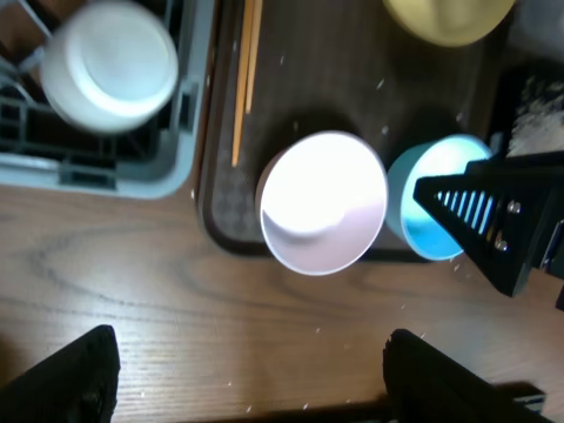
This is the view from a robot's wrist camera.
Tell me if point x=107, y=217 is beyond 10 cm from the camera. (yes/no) Yes.
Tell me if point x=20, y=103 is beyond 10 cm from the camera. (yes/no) Yes.
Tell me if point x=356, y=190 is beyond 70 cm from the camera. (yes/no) No.
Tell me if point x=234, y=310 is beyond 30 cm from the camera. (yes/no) Yes.
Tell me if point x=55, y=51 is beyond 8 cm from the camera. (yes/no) Yes.
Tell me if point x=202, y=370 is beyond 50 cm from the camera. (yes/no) No.
